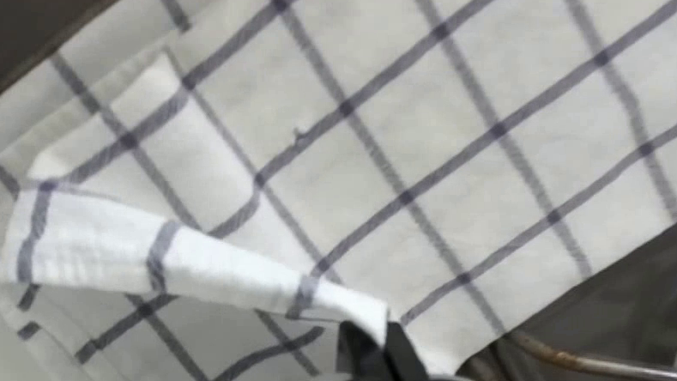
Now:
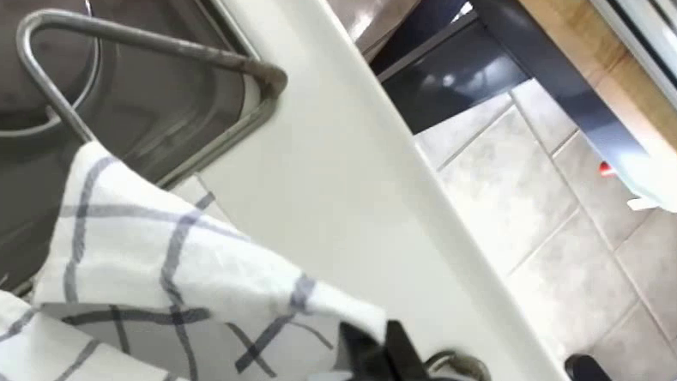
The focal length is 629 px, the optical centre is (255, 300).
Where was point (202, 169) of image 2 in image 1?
out of view
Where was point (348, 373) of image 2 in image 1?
on the gripper
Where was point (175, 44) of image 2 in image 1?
out of view
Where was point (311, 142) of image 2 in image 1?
out of view
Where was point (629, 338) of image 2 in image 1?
out of view
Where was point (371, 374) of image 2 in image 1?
on the gripper
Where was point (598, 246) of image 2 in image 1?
out of view
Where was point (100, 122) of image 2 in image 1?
out of view
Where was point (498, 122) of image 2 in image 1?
out of view
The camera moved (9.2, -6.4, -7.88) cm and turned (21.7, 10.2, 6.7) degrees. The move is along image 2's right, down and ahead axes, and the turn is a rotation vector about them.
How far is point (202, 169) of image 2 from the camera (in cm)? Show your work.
In image 1: out of view, so can't triangulate
Depth ≈ 34.4 cm
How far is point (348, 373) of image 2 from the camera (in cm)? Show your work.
In image 1: it moves with the camera, so can't triangulate
Depth ≈ 14.1 cm
